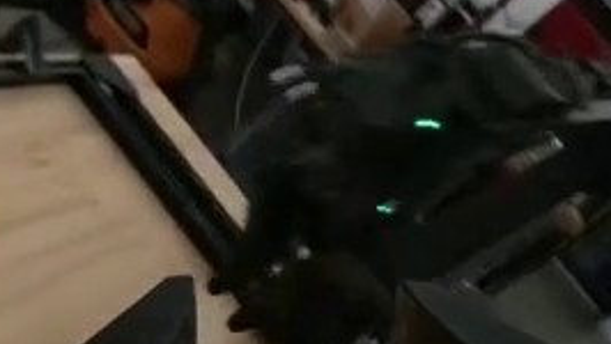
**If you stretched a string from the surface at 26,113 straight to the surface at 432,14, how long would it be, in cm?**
225.8

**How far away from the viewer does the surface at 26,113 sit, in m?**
0.658

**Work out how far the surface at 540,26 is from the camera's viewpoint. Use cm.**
381.2

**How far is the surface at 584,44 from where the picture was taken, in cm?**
376.5

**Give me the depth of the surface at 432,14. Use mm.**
2741

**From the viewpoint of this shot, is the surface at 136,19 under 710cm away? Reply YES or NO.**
YES.

